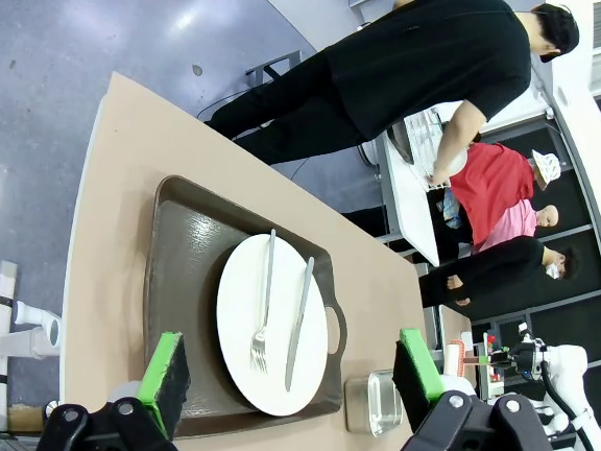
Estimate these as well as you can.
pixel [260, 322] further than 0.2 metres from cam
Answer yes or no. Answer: yes
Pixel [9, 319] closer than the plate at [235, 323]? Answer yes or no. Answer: no
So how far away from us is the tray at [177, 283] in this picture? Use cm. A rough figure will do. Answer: I'd estimate 41 centimetres.
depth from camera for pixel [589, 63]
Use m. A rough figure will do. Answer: 2.98 metres from the camera.
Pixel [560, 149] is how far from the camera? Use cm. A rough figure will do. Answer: It's 343 centimetres away.
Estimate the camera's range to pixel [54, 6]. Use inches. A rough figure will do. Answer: I'd say 46 inches.
